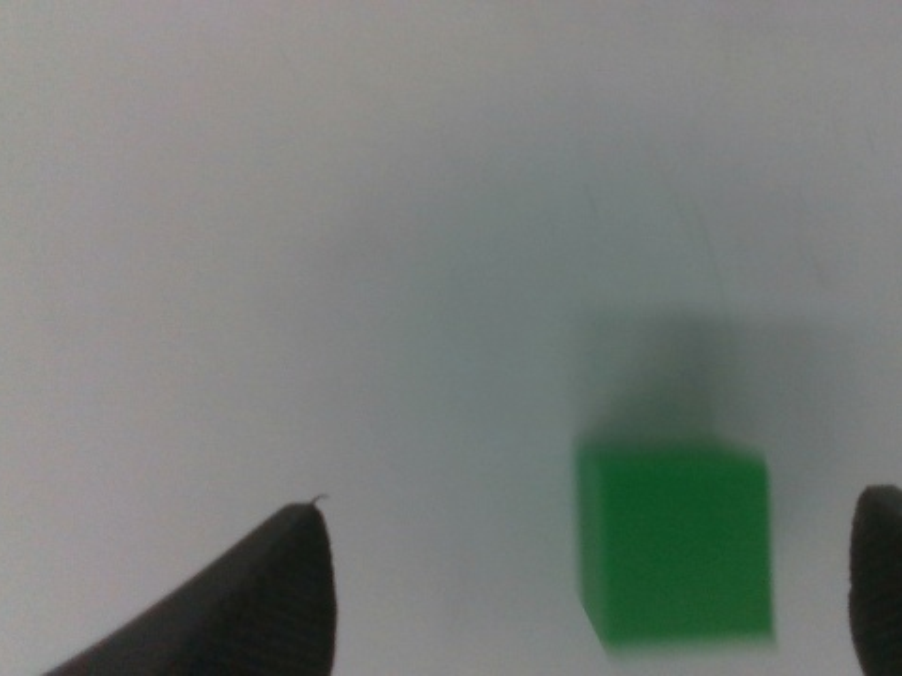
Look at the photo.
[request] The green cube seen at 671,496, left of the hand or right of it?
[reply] Right
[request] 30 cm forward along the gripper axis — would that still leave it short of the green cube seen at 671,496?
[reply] No
